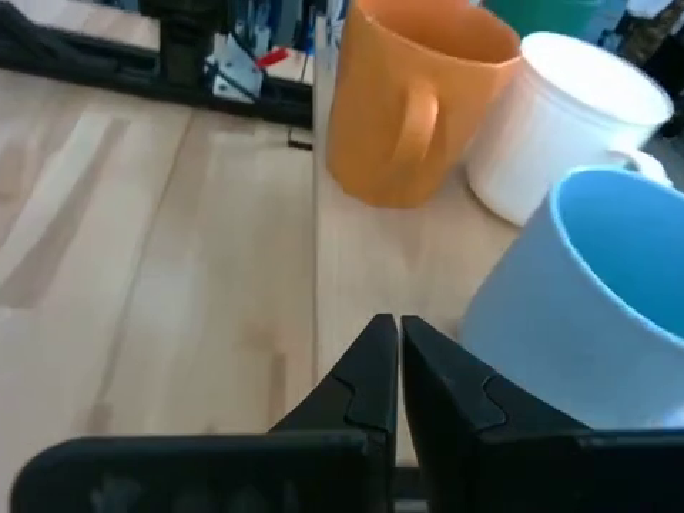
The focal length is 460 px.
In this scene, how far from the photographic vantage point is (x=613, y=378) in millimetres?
141

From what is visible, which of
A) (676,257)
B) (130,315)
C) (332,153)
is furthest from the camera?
(130,315)

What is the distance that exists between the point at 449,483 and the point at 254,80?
1.767 ft

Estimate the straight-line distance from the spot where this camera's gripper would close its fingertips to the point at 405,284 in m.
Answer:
0.126

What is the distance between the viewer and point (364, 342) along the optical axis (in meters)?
0.087

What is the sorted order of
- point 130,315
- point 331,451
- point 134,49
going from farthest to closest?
point 134,49 → point 130,315 → point 331,451

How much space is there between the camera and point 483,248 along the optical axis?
26.6 cm

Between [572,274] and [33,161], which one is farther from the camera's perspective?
[33,161]

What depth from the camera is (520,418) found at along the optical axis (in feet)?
0.201

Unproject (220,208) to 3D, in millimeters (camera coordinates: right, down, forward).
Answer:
(-113, -45, 437)

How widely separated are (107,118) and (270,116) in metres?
0.168

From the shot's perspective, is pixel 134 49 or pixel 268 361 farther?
pixel 134 49

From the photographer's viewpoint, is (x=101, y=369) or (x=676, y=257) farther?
(x=101, y=369)

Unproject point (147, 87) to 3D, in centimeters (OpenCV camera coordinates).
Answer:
(-21.0, -18.3, 50.8)

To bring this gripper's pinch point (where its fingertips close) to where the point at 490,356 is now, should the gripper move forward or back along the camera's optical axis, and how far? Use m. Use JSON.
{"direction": "forward", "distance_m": 0.071}

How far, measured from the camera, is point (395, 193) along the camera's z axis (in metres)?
0.254

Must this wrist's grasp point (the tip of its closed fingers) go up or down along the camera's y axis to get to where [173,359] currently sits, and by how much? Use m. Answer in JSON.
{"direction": "down", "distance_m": 0.055}

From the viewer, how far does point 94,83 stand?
50.3 cm

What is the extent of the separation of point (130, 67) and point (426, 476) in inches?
22.00

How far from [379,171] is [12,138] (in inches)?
14.88

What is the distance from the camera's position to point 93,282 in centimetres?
35.7

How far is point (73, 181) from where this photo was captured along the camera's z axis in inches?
16.38

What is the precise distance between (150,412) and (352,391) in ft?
0.919

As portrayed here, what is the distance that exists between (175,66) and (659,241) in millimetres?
485

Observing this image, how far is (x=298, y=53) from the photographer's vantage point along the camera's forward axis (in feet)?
2.165

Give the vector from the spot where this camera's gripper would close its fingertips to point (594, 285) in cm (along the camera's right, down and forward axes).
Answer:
(5.8, -0.9, 2.2)

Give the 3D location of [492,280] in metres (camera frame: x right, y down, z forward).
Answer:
(0.060, 0.009, 0.182)
